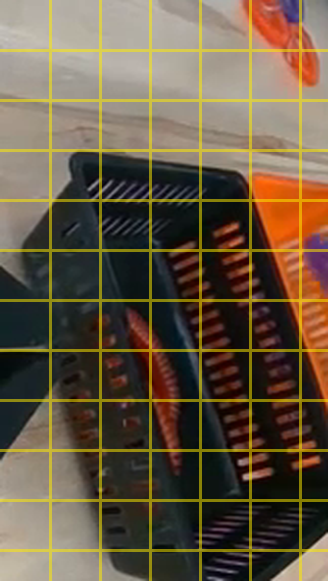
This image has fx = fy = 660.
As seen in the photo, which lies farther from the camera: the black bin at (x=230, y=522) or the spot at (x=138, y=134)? That's the spot at (x=138, y=134).
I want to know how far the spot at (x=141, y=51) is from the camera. That's 14.8 inches.
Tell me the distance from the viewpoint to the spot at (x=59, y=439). Maybe 9.4 inches.
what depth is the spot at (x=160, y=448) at Maybe 8.1 inches.
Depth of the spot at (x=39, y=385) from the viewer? Approximately 3.7 inches.
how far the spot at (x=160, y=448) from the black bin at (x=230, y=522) Roughly 3.3 inches in a straight line.
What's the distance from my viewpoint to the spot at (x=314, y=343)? Close to 15.6 inches.
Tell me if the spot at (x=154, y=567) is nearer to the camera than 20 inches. Yep.
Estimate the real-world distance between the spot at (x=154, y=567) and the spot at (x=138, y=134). Around 8.6 inches, point to point.
